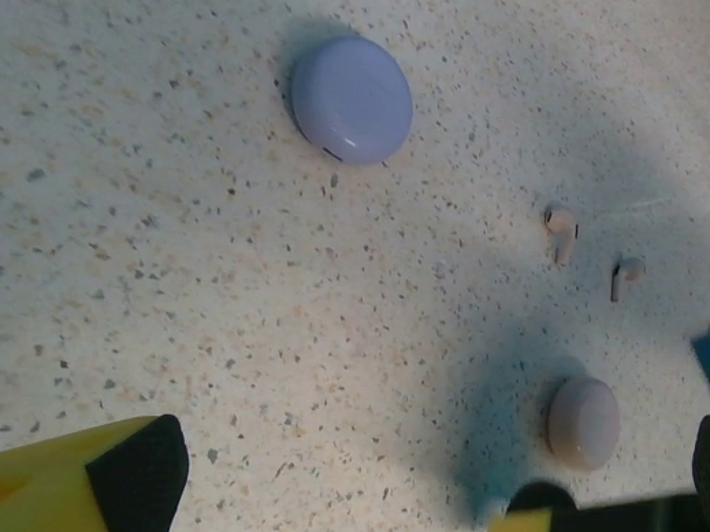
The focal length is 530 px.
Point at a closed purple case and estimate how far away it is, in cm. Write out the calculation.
Pixel: (350, 99)
Edges: (320, 44), (382, 160)
Span in the image = sqrt((382 - 320)^2 + (160 - 44)^2) = 132 px
Real span ≈ 4.7 cm
Depth = focal length * real span / span in the image = 530 * 4.7 / 132 = 18.9 cm
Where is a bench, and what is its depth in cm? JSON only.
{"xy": [159, 266], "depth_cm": 16.3}
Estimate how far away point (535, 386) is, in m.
0.28
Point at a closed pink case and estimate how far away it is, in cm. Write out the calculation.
Pixel: (583, 423)
Edges: (582, 375), (582, 471)
Span in the image = 471 - 375 = 96 px
Real span ≈ 4.8 cm
Depth = focal length * real span / span in the image = 530 * 4.8 / 96 = 26.5 cm
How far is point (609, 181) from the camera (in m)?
0.35
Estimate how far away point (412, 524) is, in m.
0.22
